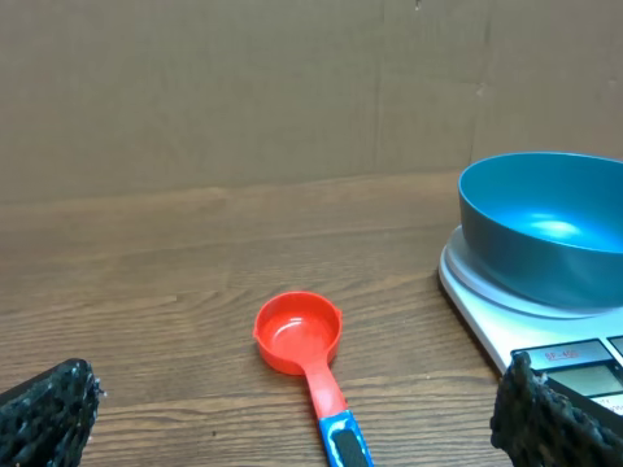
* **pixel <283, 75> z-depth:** 22 inches
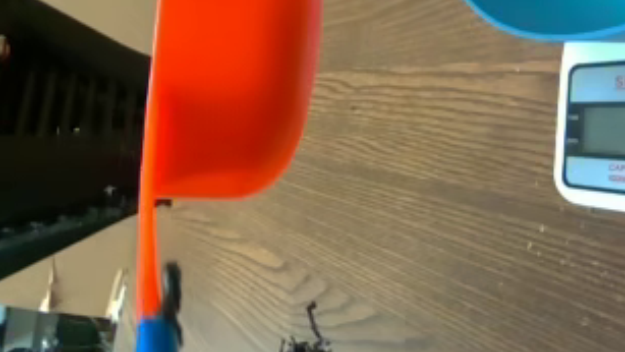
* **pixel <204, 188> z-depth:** 5 inches
